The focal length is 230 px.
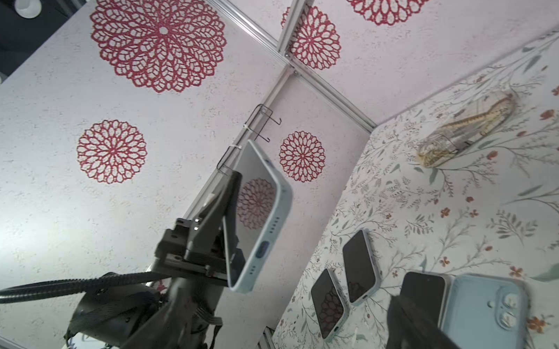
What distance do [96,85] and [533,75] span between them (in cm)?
98.5

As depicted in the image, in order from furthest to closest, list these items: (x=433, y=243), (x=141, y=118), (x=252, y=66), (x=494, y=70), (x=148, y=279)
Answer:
(x=252, y=66) → (x=141, y=118) → (x=494, y=70) → (x=433, y=243) → (x=148, y=279)

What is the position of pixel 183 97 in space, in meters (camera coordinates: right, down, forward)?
(-0.295, -0.222, 0.745)

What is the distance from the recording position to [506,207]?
0.282m

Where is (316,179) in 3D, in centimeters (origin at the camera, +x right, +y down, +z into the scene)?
(13.2, 1.6, 81.4)

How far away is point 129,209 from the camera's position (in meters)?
0.670

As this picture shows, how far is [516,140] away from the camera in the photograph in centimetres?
31.7

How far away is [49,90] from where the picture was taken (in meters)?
0.664

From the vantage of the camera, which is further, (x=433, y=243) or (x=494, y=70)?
(x=494, y=70)

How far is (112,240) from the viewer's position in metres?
0.651

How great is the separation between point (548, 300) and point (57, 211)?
3.036 feet

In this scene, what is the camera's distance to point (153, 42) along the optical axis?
29.41 inches

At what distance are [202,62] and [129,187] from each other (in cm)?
42.2

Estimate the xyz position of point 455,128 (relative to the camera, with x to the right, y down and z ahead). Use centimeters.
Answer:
(30.6, -7.4, 39.1)

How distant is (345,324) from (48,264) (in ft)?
2.372

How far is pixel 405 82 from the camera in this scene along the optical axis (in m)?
0.649

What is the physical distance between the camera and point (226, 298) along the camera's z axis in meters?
0.698

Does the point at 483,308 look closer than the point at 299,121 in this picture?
Yes

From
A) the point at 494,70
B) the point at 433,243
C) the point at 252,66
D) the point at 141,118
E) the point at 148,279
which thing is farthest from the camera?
the point at 252,66

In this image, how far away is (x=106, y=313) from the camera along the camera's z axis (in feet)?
0.773

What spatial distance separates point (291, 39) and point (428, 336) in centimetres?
83.8

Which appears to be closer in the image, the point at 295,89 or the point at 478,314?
the point at 478,314

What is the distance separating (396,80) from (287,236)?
0.553 m
